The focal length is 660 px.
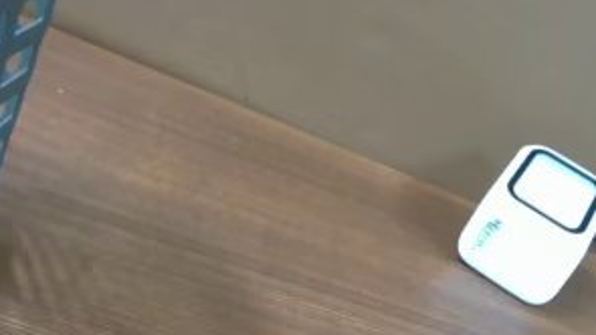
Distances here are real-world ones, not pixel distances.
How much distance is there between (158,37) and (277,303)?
317 millimetres

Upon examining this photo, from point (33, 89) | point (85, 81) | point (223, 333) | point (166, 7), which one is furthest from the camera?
point (166, 7)

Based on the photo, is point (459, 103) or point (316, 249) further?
point (459, 103)

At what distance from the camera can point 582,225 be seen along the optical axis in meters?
0.51

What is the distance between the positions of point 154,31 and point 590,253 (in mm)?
479

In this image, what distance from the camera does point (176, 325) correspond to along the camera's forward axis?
0.35m

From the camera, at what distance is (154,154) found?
19.43 inches

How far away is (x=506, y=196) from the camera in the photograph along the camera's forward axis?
0.52 m

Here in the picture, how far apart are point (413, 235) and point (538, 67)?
0.643 feet

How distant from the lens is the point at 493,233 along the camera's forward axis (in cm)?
51.0

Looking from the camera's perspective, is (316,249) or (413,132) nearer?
(316,249)

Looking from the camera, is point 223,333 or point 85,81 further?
point 85,81

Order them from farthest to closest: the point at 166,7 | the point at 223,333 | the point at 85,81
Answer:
the point at 166,7 > the point at 85,81 > the point at 223,333

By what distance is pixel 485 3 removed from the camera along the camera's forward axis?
0.56 metres

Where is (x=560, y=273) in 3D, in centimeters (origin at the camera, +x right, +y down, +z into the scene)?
(20.5, 8.2, 49.0)

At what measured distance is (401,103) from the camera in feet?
2.01

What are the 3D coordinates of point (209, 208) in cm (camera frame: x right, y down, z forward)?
(-6.0, 2.9, 45.8)

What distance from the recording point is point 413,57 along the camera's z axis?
593 mm

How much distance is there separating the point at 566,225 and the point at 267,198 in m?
0.24

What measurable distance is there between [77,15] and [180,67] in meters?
0.10

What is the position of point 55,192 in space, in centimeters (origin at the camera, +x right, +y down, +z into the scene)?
(-14.6, 1.6, 41.1)

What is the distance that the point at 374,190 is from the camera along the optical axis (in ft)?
1.90

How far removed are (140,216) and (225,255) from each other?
0.191ft
